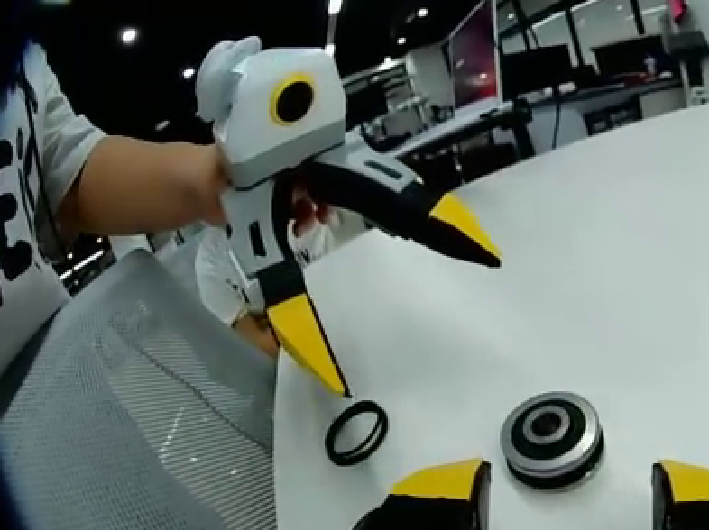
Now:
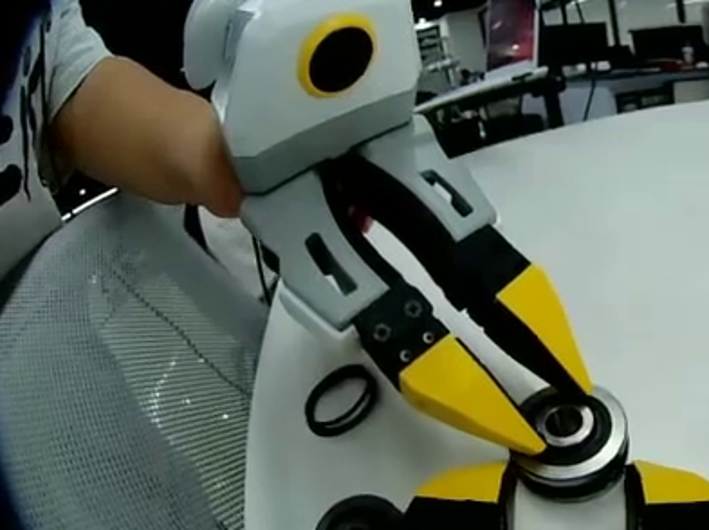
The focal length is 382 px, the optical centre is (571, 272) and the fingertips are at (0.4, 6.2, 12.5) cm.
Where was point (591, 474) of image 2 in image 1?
[570, 464]
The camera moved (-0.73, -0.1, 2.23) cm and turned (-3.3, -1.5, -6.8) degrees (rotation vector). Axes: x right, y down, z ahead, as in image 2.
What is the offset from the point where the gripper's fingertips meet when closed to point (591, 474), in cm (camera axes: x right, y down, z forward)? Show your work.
Match in image 1: (570, 464)
Lens distortion: large, but it has little effect on this depth
Without the rotation = (570, 464) rotated by (3.3, 1.5, 6.8) degrees = (559, 436)
Shift in y = 436 - 474 = -38 px
Pixels from centre = 436 - 272 = 164 px
Depth = (focal length * move down - pixels from centre * move ahead) / shift = (382 * (-0.1) - 164 * 2.23) / (-38) = (-38.2 - 365.72) / (-38) = -403.92 / (-38) = 10.6 cm
Right of the camera ≈ 0.6 cm
Down from the camera ≈ 6.2 cm
Offset = (right, down, depth) - fingertips = (0.6, 6.2, 10.6) - (0.4, 6.2, 12.5) = (0.2, 0.0, -1.9) cm
Between the fingers? yes
